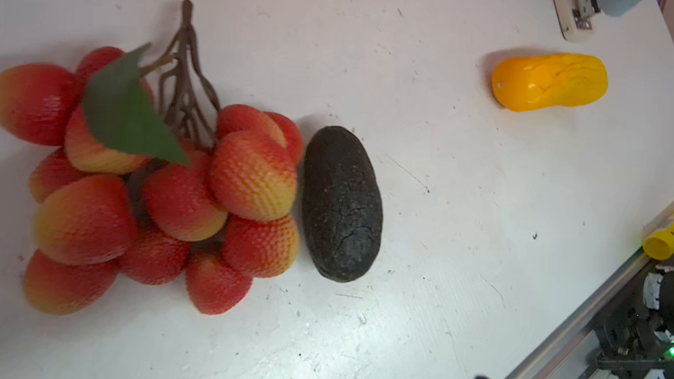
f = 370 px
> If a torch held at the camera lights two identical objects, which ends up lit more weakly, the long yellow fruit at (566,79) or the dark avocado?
the long yellow fruit
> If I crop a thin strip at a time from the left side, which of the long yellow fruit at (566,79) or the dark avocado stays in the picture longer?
the long yellow fruit
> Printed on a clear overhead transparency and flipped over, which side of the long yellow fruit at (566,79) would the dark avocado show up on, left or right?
right
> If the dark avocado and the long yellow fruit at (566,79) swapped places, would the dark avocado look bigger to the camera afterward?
no
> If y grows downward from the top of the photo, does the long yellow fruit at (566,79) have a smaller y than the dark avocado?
yes
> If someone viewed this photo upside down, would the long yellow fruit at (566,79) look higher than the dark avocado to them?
no
